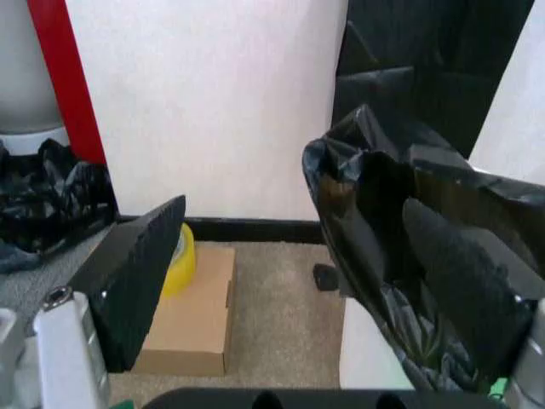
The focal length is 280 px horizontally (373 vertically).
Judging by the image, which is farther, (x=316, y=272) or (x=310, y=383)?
(x=316, y=272)

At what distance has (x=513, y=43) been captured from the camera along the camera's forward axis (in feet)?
1.483

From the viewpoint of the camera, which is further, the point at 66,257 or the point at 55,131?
the point at 55,131

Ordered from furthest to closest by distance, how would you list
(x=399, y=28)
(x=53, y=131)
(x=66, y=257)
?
(x=53, y=131) → (x=66, y=257) → (x=399, y=28)

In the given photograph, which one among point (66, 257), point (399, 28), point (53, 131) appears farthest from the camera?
point (53, 131)

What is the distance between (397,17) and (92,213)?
2.445 ft

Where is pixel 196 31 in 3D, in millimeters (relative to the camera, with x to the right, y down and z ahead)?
(-134, -229, 472)

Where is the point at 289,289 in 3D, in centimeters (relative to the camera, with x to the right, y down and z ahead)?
(3.6, 13.3, 59.2)

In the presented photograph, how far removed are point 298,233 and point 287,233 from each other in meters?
0.027

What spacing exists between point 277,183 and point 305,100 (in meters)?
0.151

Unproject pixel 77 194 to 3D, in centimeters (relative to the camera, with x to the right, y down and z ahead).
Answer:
(-51.1, -2.4, 70.4)

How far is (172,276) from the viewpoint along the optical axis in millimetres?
485

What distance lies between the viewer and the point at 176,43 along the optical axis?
0.480m

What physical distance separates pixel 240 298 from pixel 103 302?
0.516 m

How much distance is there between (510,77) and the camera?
512mm

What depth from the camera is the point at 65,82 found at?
63.9 centimetres

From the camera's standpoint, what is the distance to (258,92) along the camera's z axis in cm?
52.0

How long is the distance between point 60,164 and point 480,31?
95.6 centimetres

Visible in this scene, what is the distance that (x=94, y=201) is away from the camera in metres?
0.722

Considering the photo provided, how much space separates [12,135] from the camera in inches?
29.33

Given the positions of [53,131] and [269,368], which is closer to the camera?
[269,368]

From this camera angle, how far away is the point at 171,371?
0.459m

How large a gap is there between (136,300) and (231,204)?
1.806 ft
